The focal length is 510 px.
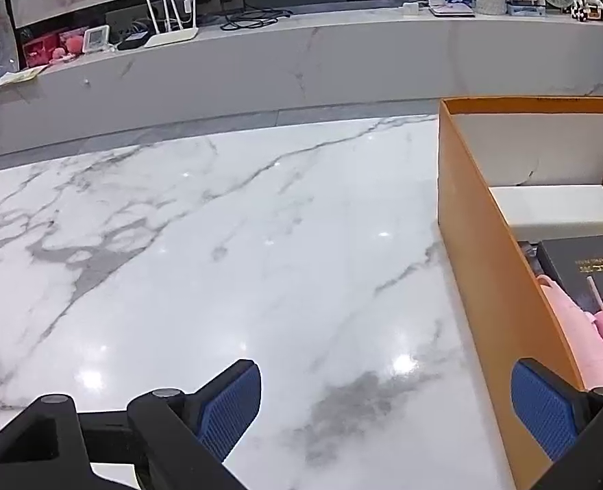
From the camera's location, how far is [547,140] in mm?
386

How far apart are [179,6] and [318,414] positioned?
182.9 centimetres

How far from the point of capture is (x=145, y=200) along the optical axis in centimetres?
54.1

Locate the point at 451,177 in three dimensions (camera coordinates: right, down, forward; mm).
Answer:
(108, -49, 355)

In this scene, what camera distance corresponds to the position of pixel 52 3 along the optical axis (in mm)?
1782

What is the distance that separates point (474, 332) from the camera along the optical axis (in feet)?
1.036

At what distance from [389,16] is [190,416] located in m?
1.773

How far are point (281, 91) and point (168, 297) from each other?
4.767 feet

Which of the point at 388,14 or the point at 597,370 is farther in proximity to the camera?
the point at 388,14

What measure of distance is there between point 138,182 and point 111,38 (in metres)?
1.590

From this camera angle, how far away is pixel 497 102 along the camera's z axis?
372mm

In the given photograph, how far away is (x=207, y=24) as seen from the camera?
1.790 metres

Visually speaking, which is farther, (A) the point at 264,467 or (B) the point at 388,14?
(B) the point at 388,14

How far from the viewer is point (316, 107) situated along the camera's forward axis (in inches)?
69.24

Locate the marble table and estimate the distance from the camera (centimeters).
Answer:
(183, 254), 45.2 centimeters

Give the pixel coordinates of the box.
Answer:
(478, 282)

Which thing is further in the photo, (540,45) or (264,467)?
(540,45)

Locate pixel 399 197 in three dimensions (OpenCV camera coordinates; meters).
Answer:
(0.093, -0.045, 0.480)

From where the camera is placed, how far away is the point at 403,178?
0.509 m
